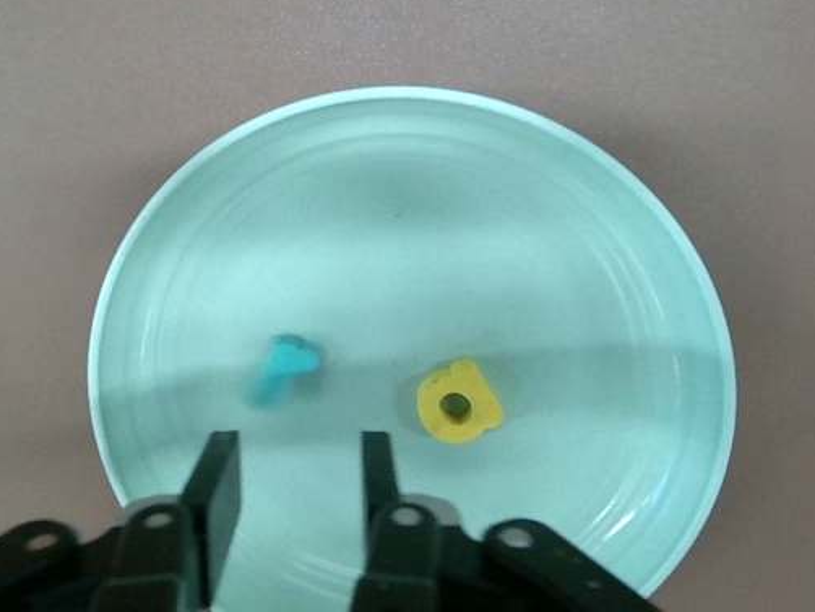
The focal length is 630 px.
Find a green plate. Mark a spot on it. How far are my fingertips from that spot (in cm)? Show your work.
Where the fingertips would meet: pixel (298, 467), depth ≈ 16.4 cm
Green plate: pixel (414, 229), depth ≈ 20.1 cm
Forward = object depth - fingertip depth = 20.1 - 16.4 = 3.7 cm
Right of the fingertips ≈ 3.5 cm
Down from the fingertips ≈ -6.2 cm
Total distance = √(forward² + right² + down²) = √(3.7² + 3.5² + (-6.2)²) = 8.0 cm
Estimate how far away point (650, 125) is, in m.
0.19
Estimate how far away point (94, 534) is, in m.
0.24
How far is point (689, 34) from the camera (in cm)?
18.7
